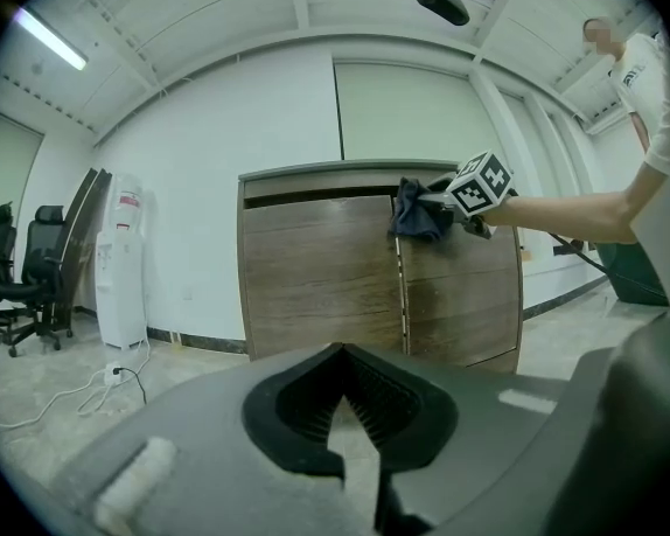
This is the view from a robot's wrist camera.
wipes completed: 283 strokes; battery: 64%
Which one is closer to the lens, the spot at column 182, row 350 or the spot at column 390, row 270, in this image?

The spot at column 390, row 270.

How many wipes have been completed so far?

283 strokes have been completed.

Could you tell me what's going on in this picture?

In a white-walled room, a person with a blurred face holds a device with a patterned cube on it and a dark blue cloth against a wooden cabinet, seen past a gripper in the foreground.

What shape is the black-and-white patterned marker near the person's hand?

It is shaped like a cube.

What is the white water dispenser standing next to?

It stands next to some dark panels leaning against the wall.

